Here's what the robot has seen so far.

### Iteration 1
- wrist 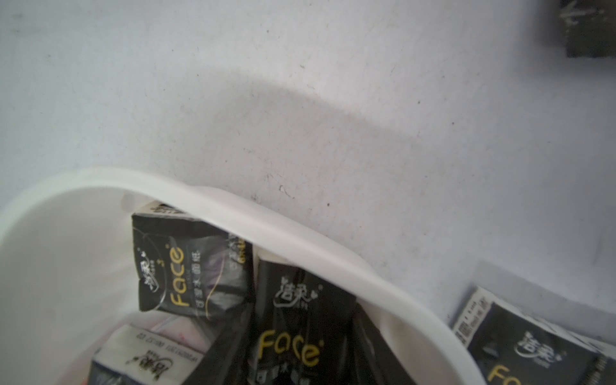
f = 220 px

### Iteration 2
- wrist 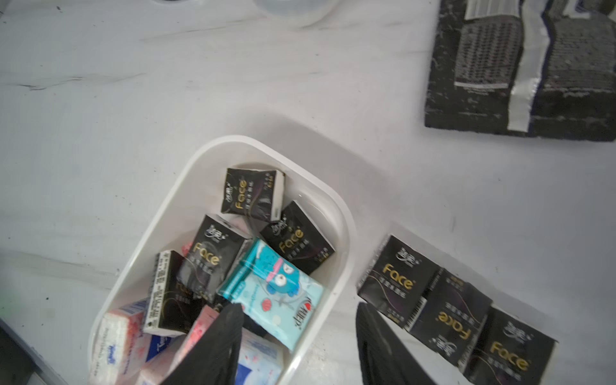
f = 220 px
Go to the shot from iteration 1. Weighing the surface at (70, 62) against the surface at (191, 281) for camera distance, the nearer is the surface at (191, 281).
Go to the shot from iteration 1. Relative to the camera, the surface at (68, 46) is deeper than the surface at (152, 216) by 24 millimetres.
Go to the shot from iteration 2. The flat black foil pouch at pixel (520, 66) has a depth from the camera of 205 millimetres.
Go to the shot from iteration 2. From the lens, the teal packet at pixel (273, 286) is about 175 millimetres away.
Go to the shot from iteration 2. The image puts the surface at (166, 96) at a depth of 278 millimetres.
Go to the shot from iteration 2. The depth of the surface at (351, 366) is 213 millimetres.
